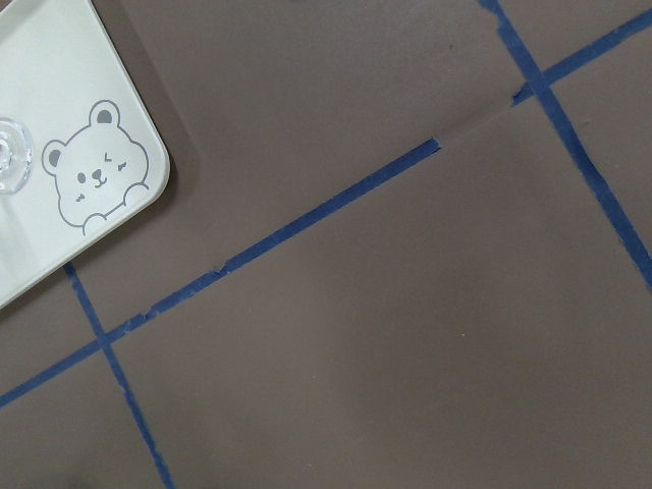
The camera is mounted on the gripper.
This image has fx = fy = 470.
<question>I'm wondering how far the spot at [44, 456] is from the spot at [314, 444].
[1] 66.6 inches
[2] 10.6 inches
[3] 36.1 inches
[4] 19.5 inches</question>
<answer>2</answer>
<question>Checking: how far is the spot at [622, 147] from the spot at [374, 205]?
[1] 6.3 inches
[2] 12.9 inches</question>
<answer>1</answer>
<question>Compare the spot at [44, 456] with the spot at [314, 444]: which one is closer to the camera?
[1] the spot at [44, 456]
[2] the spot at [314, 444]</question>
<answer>2</answer>
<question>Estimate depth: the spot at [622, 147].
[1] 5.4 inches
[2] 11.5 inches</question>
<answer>2</answer>
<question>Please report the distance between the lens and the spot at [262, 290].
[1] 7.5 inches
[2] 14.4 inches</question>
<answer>2</answer>
